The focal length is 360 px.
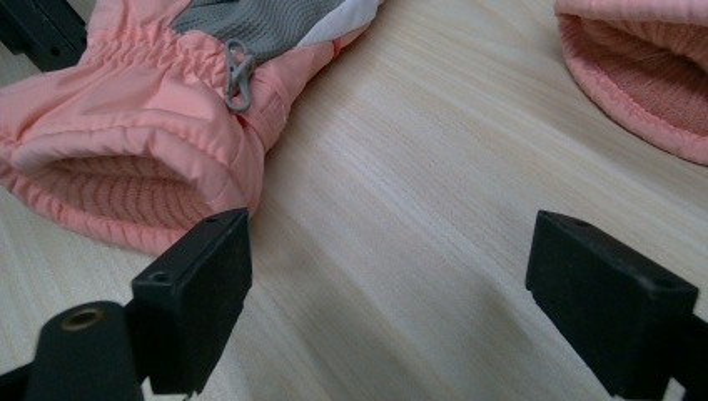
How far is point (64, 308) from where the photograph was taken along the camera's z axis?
0.406 feet

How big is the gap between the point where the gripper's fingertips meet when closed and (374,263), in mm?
19

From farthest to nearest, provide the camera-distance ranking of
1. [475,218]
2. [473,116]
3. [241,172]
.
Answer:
1. [473,116]
2. [475,218]
3. [241,172]

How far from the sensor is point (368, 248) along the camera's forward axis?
12.6cm

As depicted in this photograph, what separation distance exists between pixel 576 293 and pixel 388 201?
0.071 meters

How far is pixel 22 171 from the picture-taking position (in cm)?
11.0

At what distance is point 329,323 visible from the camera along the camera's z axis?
0.116 meters

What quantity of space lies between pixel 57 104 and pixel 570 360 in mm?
173

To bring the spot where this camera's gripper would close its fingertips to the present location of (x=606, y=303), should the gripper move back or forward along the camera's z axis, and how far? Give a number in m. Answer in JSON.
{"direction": "back", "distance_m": 0.045}

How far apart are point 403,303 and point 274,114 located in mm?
82

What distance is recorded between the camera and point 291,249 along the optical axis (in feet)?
0.421

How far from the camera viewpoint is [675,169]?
0.429 ft

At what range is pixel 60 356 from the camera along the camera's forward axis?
5.0 cm

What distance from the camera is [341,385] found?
107 mm

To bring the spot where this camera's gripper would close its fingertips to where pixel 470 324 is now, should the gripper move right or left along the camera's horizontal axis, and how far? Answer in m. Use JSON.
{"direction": "right", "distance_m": 0.027}

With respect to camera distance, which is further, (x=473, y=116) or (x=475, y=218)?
(x=473, y=116)

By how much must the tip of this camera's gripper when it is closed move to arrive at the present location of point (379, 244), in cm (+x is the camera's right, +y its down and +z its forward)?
(0.0, 0.9, 1.4)

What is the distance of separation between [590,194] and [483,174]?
0.037 metres

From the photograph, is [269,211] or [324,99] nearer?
[269,211]

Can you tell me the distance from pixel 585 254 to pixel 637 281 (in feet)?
0.040

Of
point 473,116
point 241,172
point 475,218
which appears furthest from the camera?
point 473,116

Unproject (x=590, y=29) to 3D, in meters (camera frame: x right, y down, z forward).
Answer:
(0.094, -0.068, 0.143)

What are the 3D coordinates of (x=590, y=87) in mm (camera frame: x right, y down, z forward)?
(96, -46, 146)

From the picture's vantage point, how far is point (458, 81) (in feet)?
0.522

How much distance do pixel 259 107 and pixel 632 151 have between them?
140 mm

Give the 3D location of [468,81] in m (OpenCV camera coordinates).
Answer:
(0.050, -0.052, 0.159)
